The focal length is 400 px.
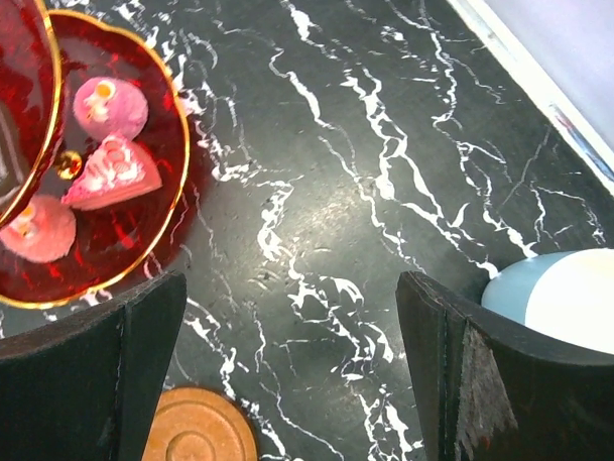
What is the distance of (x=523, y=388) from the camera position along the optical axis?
6.4 centimetres

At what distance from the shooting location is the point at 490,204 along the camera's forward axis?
0.32 metres

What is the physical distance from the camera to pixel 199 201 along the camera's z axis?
339 millimetres

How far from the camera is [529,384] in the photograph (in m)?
0.06

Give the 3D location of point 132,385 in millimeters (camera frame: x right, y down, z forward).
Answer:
(-45, 40, 102)

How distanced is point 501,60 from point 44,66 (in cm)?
32.9

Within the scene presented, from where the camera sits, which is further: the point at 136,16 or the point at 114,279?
the point at 136,16

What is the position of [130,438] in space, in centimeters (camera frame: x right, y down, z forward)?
(-4.5, 5.3, 10.1)

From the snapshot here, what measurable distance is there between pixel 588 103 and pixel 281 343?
1.098 feet

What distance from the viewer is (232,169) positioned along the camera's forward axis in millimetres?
340

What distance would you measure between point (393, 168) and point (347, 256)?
3.23 inches

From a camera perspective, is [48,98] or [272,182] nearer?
[48,98]

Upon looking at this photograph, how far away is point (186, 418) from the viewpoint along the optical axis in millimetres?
315

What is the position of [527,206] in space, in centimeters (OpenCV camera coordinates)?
(17.8, -1.9, 31.5)

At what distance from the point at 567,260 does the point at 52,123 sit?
0.28m

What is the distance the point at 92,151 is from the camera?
343mm

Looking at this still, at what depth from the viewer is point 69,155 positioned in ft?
1.13

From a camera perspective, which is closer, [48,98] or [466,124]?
[48,98]

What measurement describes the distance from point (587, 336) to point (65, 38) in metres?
0.45

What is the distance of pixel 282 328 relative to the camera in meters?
0.32

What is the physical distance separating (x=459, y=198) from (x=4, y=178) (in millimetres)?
302

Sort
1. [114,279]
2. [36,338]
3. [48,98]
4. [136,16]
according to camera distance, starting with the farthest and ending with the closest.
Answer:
[136,16], [114,279], [48,98], [36,338]

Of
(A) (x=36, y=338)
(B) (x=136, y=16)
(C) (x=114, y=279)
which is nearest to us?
(A) (x=36, y=338)
